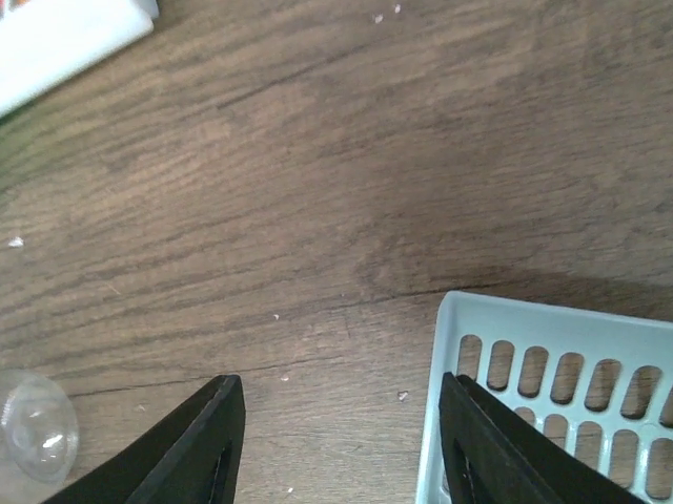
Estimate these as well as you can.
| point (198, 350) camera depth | 19.6 centimeters |
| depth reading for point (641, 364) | 13.7 centimeters |
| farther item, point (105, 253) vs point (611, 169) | point (105, 253) |
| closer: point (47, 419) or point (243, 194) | point (243, 194) |
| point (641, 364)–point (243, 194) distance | 16.7 centimeters |
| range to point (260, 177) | 18.5 centimeters |
